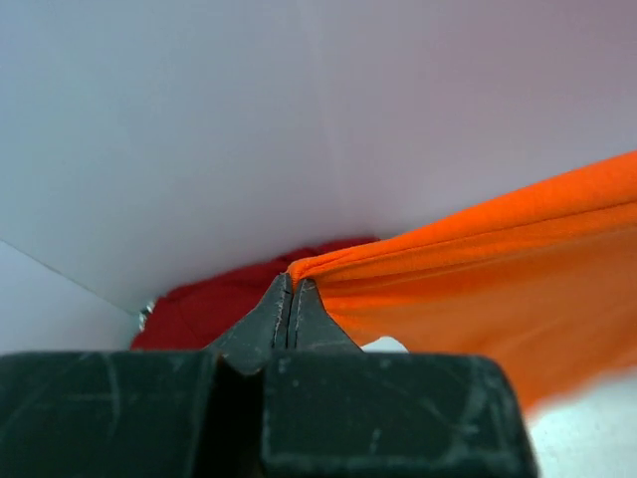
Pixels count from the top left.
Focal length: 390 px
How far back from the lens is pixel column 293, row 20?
About 29.7 cm.
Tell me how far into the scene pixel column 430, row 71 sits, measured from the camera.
About 36.0 cm.
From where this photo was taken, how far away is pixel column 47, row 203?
About 40.4 cm.
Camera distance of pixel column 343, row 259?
About 14.7 cm.
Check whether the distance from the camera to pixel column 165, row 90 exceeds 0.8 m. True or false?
False.
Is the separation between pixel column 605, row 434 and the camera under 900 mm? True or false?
True.
